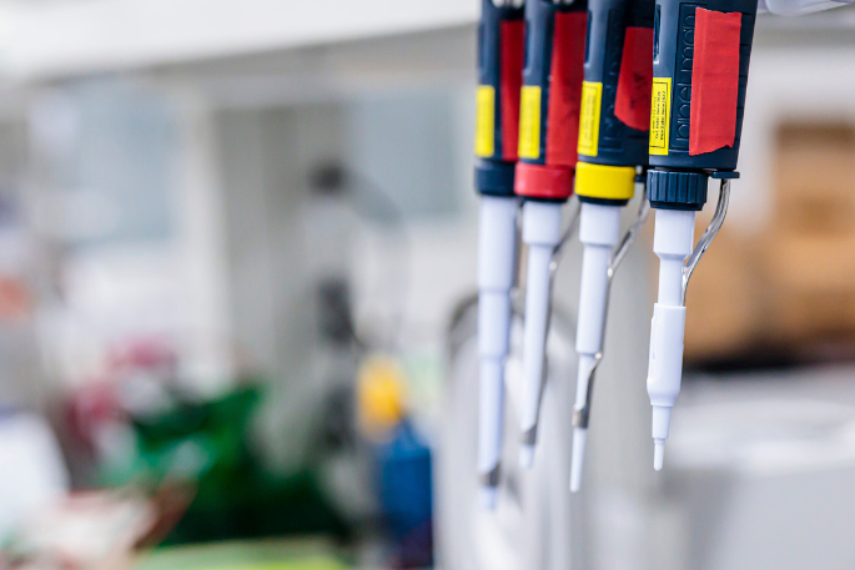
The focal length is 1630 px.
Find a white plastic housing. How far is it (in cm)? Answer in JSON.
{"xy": [494, 326], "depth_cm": 60.1}
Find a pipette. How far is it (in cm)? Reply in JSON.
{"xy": [494, 140], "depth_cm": 59.2}
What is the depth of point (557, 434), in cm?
68.1
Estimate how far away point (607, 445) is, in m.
0.695
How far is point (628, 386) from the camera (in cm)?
68.6
